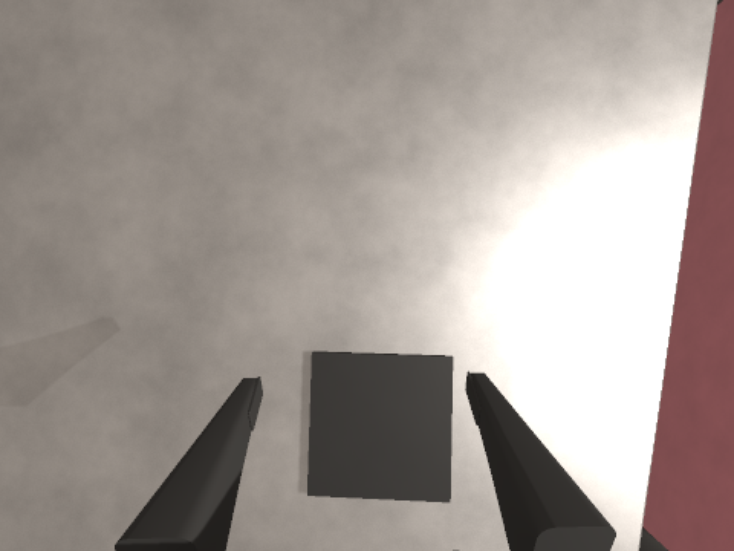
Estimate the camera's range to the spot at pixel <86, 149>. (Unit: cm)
35.1cm

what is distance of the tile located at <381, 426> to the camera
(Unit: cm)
32.3cm

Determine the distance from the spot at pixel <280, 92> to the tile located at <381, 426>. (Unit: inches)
10.2in

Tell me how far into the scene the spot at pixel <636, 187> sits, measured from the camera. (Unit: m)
0.329m

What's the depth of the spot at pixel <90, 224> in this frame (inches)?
13.7in

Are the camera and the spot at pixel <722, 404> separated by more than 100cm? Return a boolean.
false

